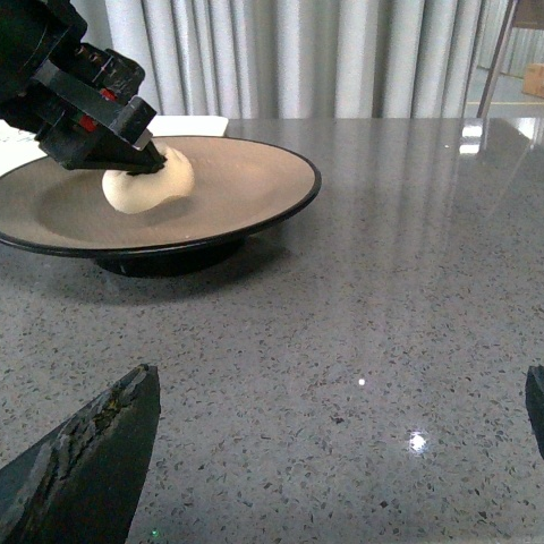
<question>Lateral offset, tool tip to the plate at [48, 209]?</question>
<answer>0.182 metres left.</answer>
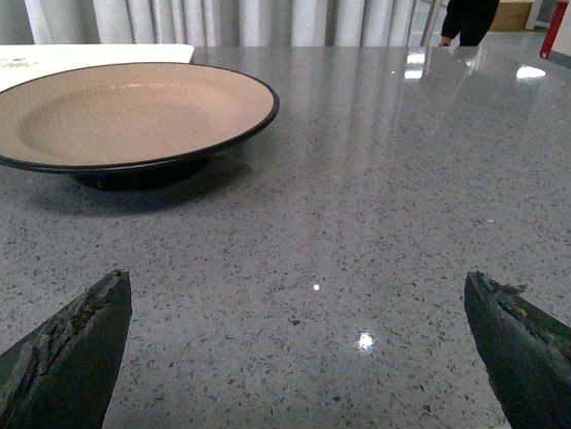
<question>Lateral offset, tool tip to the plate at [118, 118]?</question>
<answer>0.131 metres left.</answer>
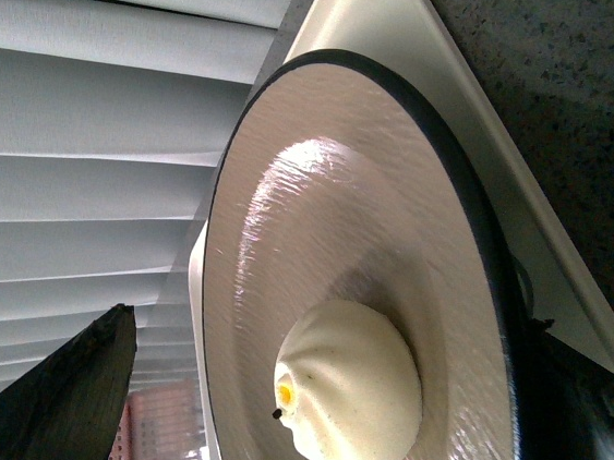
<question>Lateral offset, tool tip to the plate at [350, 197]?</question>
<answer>0.025 metres right.</answer>
